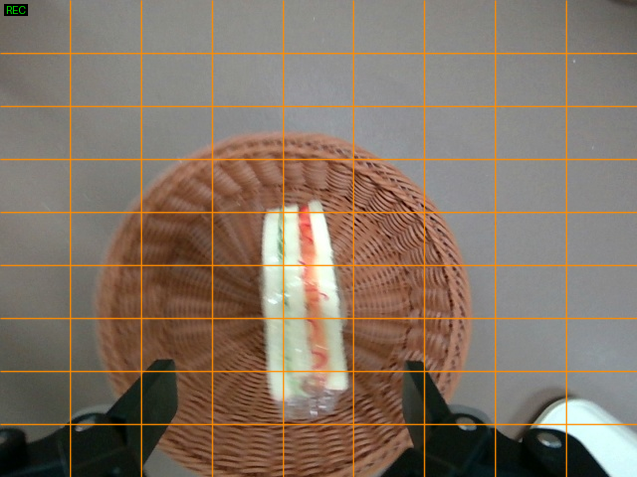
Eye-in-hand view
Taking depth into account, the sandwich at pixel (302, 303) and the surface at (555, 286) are 26.2 cm apart.
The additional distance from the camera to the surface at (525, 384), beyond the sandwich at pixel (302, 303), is 12.2 cm.
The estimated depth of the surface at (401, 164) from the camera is 34.8 cm.
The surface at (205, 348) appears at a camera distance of 34.4 cm.
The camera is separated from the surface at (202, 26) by 32.8 cm.
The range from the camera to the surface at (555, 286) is 36.6 cm.
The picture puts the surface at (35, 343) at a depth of 35.0 cm.
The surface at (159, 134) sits 33.6 cm from the camera.
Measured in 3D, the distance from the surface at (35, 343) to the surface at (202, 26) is 32.1 cm.
